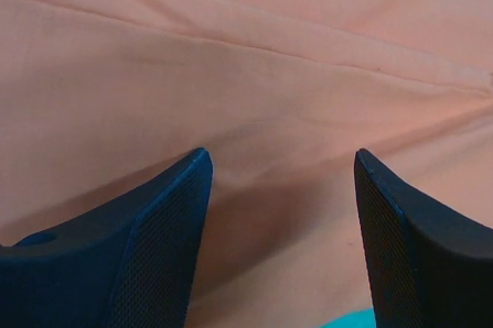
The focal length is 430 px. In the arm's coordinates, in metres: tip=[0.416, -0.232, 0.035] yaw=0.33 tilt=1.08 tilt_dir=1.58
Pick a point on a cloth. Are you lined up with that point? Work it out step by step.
Cloth: pixel (283, 2)
Going straight down, the gripper lands at: (257, 158)
Error right in the image ≈ 0.011 m
Error up in the image ≈ 0.062 m
Image right, in the arm's axes = (cos(yaw), sin(yaw)) = (cos(0.33), sin(0.33)) = (0.946, 0.324)
Image up, in the arm's axes = (-sin(yaw), cos(yaw)) = (-0.324, 0.946)
Move = error right × image right + error up × image up = 0.011 × (0.946, 0.324) + 0.062 × (-0.324, 0.946) = (-0.010, 0.062) m
New position = tip + move = (0.416, -0.232) + (-0.010, 0.062) = (0.406, -0.170) m
Distance to move = √((-0.010)² + 0.062²) = 0.063 m
Lined up (within 0.02 m)? 0.063 ≥ 0.02, so no
